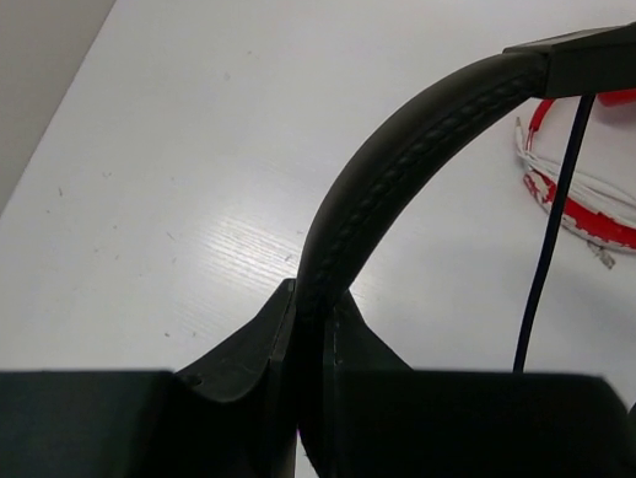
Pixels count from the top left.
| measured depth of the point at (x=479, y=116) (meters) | 0.098 |
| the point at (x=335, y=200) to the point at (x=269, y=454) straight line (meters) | 0.057 |
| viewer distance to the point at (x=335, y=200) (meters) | 0.107 |
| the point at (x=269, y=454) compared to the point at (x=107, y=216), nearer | point at (x=269, y=454) |
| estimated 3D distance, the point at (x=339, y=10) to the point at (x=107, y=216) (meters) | 0.307 |
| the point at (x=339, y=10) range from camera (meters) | 0.482 |
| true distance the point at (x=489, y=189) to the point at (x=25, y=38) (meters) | 0.444 |
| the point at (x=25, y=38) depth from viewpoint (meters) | 0.444 |
